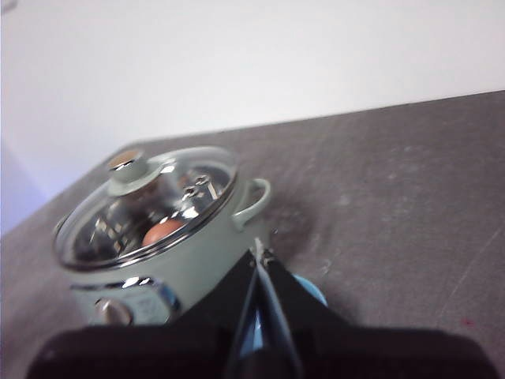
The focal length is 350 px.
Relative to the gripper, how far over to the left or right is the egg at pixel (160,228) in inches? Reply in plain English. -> 5.0 inches to the left.
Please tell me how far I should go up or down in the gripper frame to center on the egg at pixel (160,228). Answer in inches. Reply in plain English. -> The TCP, moving up or down in the gripper frame to center on the egg at pixel (160,228), needs to go 5.7 inches down.
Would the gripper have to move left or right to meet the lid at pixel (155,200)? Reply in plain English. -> The lid at pixel (155,200)? left.
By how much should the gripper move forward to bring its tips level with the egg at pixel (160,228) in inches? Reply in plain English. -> 11.9 inches or so.
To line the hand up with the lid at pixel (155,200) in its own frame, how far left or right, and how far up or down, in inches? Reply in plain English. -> Shift 6.0 inches to the left and 5.3 inches down.
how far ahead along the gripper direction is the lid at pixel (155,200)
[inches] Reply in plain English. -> Around 14.5 inches forward.
